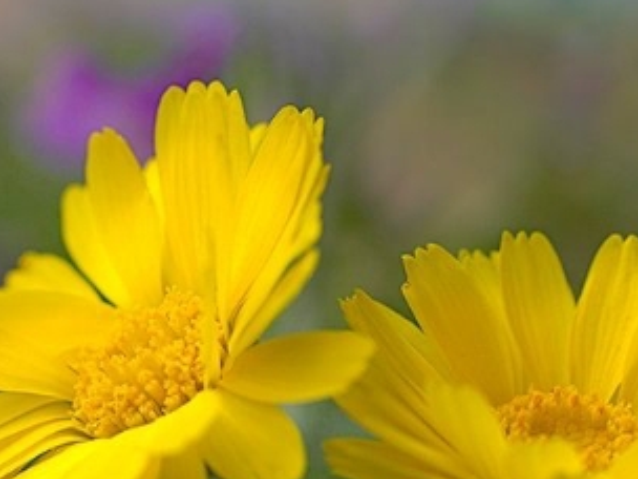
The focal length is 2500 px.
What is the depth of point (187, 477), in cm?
17.7
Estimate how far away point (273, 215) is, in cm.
18.0
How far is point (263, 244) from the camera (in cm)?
18.1
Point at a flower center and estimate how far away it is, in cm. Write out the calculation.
Position in the image: (141, 366)
Edges: (80, 425), (204, 307)
Size in pixels = √((204 − 80)² + (425 − 307)²) = 171 px
Actual size ≈ 1.3 cm
Depth = focal length × actual size ÷ size in pixels = 2500 × 1.3 ÷ 171 = 19.0 cm
